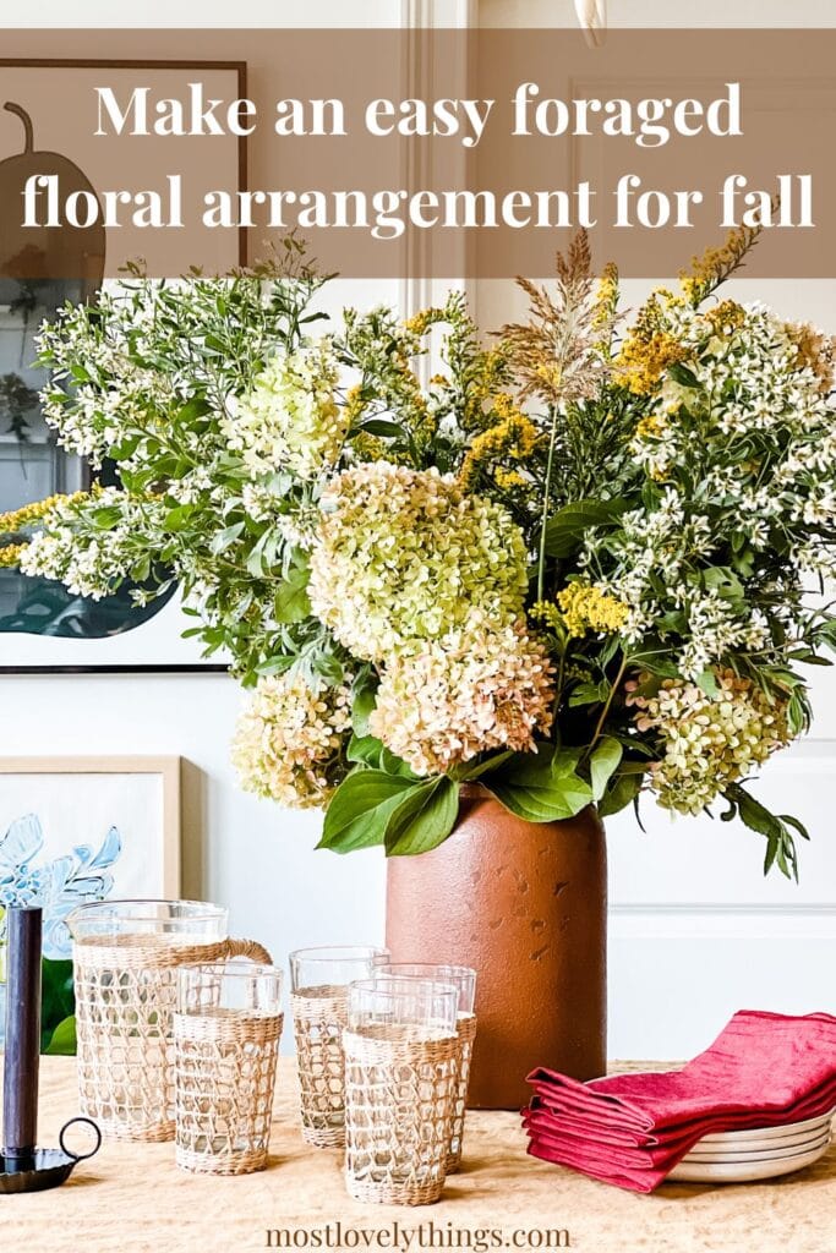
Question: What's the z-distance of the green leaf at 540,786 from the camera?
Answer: Roughly 1.65 m

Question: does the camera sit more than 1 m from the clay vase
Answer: Yes

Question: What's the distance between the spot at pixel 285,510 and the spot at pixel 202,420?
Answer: Roughly 0.14 m

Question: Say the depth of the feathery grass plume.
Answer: Roughly 1.62 m

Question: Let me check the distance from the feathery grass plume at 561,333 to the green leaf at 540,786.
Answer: Roughly 0.35 m

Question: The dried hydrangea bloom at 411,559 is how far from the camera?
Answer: Roughly 1.56 m

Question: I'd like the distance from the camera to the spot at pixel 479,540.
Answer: Roughly 1.58 m

